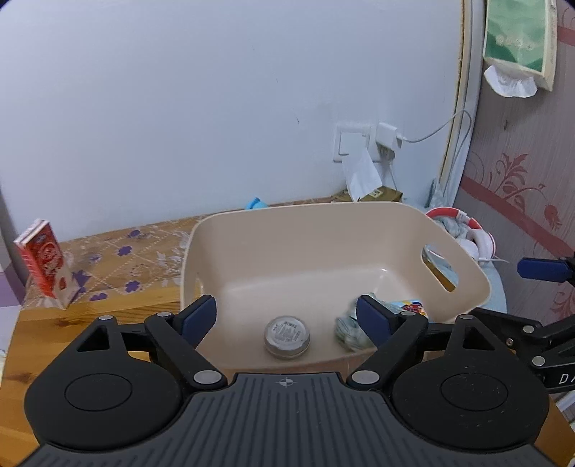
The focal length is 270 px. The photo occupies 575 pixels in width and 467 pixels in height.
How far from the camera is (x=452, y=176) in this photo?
0.69 m

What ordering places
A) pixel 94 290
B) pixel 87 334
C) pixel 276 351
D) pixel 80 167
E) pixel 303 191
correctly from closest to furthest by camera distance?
pixel 87 334
pixel 276 351
pixel 94 290
pixel 80 167
pixel 303 191

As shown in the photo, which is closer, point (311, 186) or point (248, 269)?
point (248, 269)

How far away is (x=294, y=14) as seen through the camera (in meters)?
0.38

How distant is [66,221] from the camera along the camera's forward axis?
437 millimetres

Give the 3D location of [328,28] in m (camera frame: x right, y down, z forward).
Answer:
(0.084, -0.407, 0.408)

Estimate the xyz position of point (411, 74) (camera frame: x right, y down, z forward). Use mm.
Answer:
(304, -389, 511)

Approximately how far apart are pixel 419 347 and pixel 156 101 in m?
0.51

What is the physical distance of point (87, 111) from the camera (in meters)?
0.35

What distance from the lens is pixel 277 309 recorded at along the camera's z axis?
0.34m

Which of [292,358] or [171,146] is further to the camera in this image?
[171,146]

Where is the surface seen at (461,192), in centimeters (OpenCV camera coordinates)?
(53.6, -12.9, 68.2)

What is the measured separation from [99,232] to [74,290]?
19.7 cm

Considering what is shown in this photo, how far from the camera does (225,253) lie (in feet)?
1.10

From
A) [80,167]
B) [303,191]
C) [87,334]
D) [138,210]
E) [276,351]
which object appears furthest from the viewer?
[303,191]

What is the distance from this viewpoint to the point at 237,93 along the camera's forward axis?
0.44 meters

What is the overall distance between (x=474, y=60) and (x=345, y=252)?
0.68 metres

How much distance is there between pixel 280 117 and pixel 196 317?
0.46 metres

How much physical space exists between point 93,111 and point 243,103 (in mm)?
290

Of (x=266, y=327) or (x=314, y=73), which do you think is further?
(x=314, y=73)

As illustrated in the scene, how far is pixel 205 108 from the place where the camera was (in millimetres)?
435

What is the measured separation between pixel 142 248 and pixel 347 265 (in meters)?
0.36

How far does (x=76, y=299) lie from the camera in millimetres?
318
